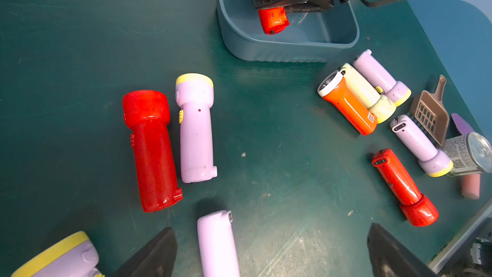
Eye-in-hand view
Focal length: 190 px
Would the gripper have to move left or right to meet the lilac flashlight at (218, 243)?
That's left.
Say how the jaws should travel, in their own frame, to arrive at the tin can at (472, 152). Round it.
Move 14 in to the right, 5 in down and 8 in forward.
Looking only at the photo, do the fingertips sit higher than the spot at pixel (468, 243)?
Yes.
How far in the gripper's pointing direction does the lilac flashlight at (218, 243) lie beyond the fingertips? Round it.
2 in.
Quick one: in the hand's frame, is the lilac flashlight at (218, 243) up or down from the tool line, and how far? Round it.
It's 4 in down in the gripper's frame.
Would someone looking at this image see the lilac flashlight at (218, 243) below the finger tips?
Yes.
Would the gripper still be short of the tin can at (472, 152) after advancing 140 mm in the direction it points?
Yes.
